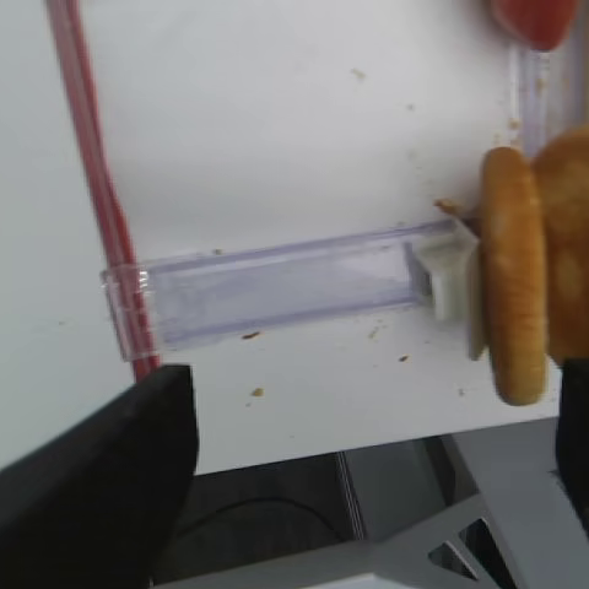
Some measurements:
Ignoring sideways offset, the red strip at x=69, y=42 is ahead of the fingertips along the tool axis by 5.1 inches.
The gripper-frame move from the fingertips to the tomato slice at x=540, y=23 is 2.0 inches right, 2.8 inches up and 3.8 inches forward.
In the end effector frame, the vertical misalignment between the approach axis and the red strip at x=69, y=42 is 2.6 inches up.
